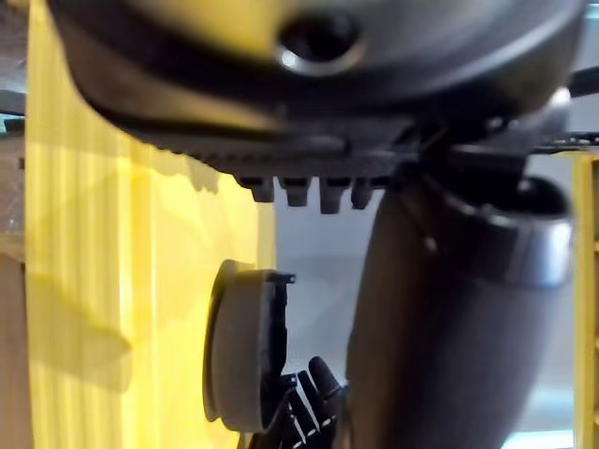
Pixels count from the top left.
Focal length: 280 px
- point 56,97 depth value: 111mm
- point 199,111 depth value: 46mm
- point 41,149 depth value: 112mm
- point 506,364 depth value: 48mm
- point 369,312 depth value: 65mm
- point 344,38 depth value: 39mm
